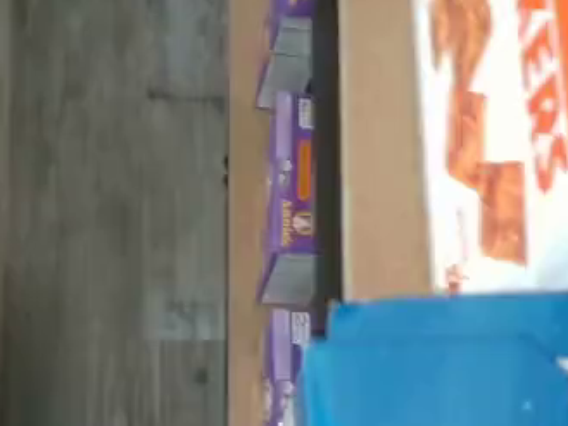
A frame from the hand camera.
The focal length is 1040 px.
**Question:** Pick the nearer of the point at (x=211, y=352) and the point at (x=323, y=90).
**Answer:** Pretty sure it's the point at (x=323, y=90).

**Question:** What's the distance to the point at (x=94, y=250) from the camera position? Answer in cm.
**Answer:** It's roughly 107.3 centimetres from the lens.

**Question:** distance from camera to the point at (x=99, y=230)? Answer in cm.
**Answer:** The point at (x=99, y=230) sits about 108.1 centimetres away.

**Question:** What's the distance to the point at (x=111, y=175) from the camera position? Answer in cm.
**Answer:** Close to 110.0 centimetres.

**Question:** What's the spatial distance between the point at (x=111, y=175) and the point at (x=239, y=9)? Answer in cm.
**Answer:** roughly 21.7 centimetres

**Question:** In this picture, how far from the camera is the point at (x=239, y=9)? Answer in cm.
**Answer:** It's roughly 110.3 centimetres from the lens.

